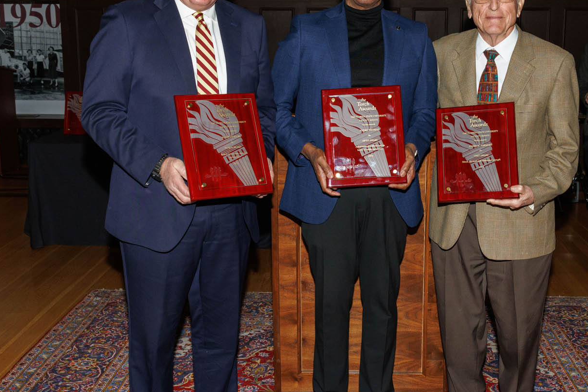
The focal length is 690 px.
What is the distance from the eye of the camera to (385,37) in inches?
95.9

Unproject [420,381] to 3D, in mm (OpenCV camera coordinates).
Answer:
(578, 842, 3108)

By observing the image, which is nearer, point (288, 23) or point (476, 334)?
point (476, 334)

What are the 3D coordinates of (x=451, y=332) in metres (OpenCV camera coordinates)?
(0.62, 0.54, 2.68)

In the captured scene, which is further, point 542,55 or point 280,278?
point 280,278

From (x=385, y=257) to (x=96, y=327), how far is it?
2.14m

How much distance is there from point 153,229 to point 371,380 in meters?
1.06

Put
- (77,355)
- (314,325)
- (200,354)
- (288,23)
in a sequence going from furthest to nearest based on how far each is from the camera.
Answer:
1. (288,23)
2. (77,355)
3. (314,325)
4. (200,354)

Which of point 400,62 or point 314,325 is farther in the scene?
point 314,325

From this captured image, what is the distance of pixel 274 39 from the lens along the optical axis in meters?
8.00

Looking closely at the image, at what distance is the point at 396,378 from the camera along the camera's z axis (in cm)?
311

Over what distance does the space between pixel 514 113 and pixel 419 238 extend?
0.81 m

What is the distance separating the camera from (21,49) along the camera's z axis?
853 cm

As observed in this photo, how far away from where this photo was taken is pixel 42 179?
542 centimetres

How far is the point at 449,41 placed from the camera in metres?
2.57

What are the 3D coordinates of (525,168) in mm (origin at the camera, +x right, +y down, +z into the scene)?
(834, -99, 2426)

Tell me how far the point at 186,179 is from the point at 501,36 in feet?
4.04

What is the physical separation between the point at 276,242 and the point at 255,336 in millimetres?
1072

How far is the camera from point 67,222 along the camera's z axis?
5480 millimetres

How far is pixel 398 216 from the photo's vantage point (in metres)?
2.50

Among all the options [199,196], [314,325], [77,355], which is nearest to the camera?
[199,196]

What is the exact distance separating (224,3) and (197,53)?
24 cm

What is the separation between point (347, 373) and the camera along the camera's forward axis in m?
2.69
